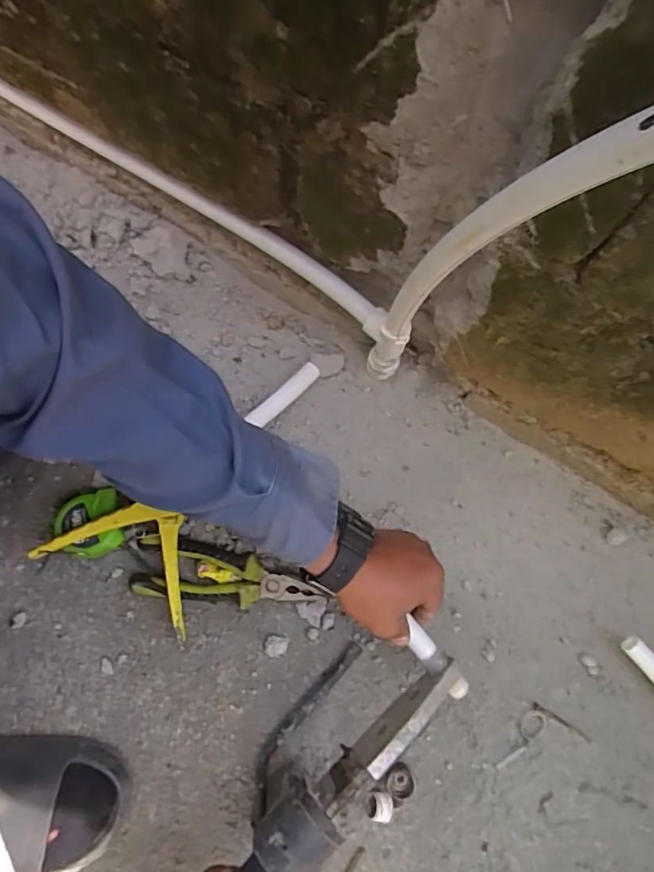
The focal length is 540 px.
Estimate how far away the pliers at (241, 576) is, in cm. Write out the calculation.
Opposite edges: (131, 574), (324, 598)
Actual span parallel to the image plane ≈ 20.5 cm
Apparent span = √((324 - 131)² + (598 - 574)²) = 194 px
Depth = focal length · actual span / apparent span = 540 · 20.5 / 194 = 57.1 cm
